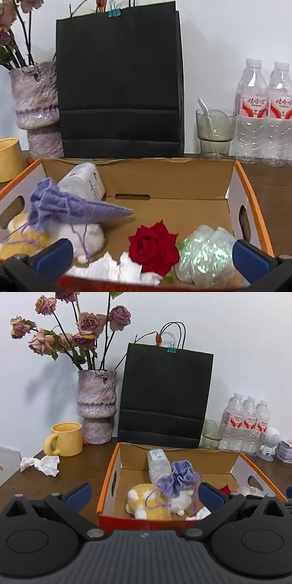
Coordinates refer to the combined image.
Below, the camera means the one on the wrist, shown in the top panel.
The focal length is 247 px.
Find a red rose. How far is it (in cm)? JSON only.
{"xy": [153, 247], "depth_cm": 24.5}
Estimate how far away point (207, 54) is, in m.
0.464
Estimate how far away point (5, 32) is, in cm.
34.4
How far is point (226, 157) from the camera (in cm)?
50.5
